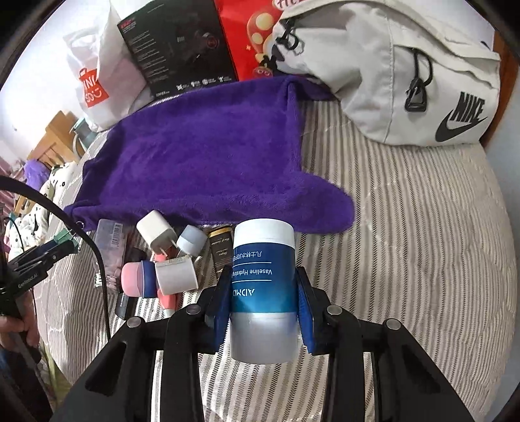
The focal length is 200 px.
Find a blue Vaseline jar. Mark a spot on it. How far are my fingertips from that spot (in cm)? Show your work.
Where the fingertips would meet: pixel (265, 275), depth ≈ 12.9 cm
Blue Vaseline jar: pixel (264, 292), depth ≈ 8.9 cm
Ahead = object depth - fingertip depth = 8.9 - 12.9 = -4.0 cm
Right of the fingertips ≈ -0.1 cm
Down from the fingertips ≈ -0.3 cm
Distance = √(ahead² + right² + down²) = √((-4.0)² + (-0.1)² + (-0.3)²) = 4.0 cm
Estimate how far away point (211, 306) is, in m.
0.079
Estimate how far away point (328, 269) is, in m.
0.151
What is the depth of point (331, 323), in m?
0.070
